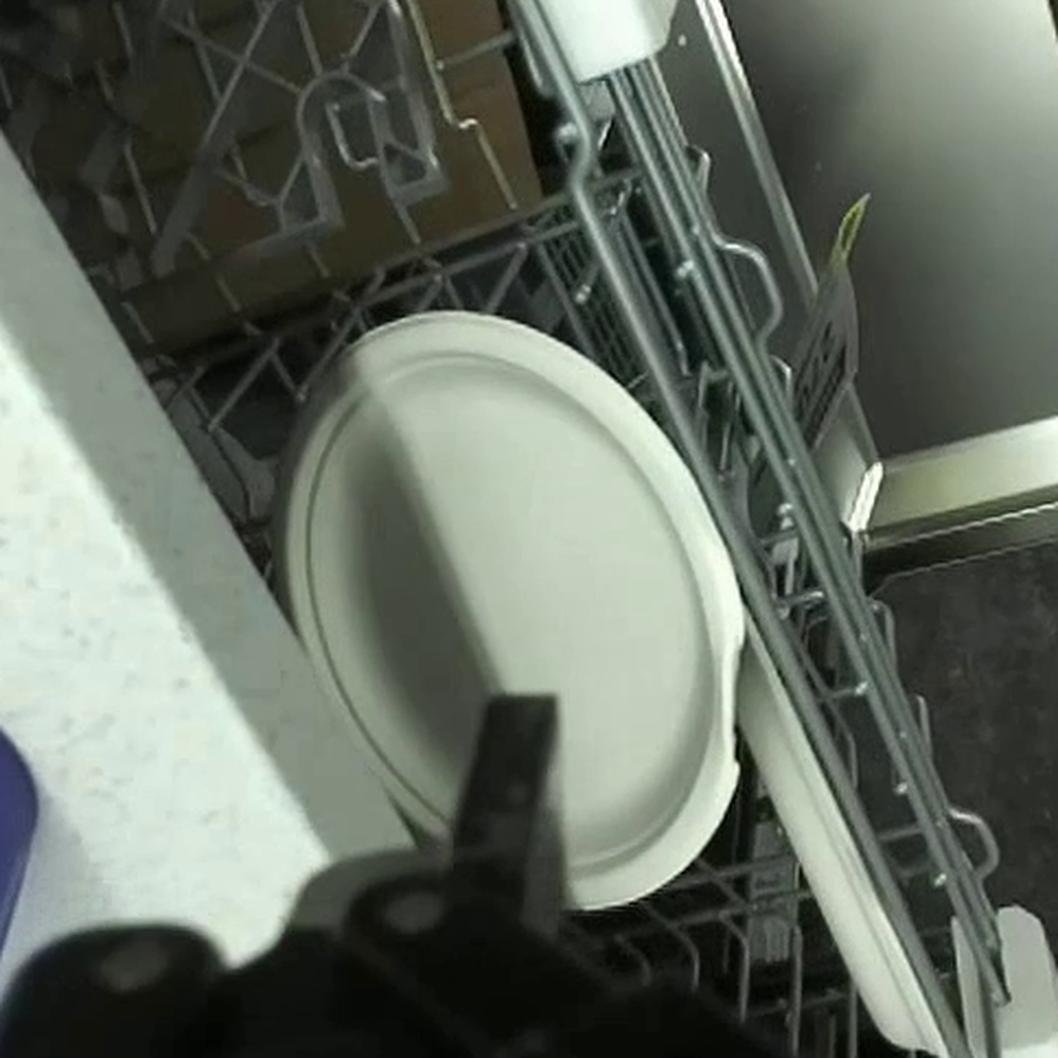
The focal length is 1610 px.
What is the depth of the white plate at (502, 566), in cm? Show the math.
True size ≈ 17.4 cm
Opposite edges: (363, 337), (681, 870)
Apparent size = √((681 − 363)² + (870 − 337)²) = 621 px
Depth = focal length × true size / apparent size = 1610 × 17.4 / 621 = 45.1 cm
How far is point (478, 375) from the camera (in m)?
0.445
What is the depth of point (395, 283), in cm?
43.4
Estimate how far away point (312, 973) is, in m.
0.115
